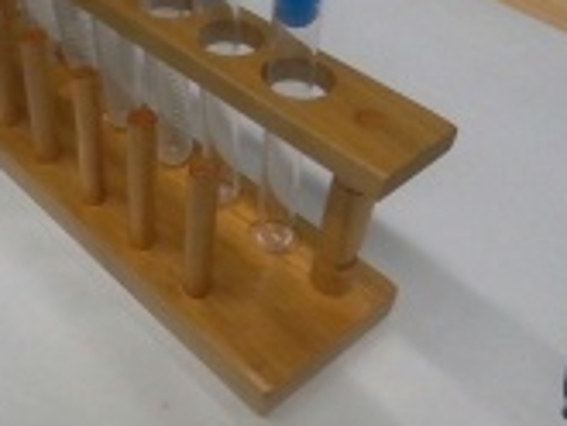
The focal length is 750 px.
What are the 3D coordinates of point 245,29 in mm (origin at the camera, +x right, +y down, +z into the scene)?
(-13, -62, 254)

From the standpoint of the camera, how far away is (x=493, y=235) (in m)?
0.322

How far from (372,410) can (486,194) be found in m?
0.125

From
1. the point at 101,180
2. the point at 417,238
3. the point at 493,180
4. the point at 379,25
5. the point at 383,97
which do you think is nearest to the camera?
the point at 383,97

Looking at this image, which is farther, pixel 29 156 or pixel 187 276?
pixel 29 156

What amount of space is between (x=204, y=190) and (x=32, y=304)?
0.087m

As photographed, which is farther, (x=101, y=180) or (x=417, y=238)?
(x=417, y=238)

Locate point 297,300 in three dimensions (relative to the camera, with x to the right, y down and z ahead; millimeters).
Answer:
(4, 30, 263)

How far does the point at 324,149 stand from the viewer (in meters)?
0.216

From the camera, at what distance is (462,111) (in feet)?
1.252

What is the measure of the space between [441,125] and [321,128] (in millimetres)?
35

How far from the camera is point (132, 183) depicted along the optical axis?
0.817 feet

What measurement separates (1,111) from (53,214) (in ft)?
0.171

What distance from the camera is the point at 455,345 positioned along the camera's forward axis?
0.916 feet

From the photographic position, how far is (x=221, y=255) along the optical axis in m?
0.273

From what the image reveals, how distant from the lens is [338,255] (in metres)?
0.253

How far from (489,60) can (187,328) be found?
0.803ft

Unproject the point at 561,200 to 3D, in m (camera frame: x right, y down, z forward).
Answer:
(0.113, -0.005, 0.344)

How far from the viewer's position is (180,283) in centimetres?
26.1

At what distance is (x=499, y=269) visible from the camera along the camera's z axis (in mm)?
309

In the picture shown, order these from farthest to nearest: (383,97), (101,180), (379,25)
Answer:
(379,25) → (101,180) → (383,97)

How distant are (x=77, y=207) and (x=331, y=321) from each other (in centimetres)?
10.4

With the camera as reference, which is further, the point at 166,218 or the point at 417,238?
the point at 417,238
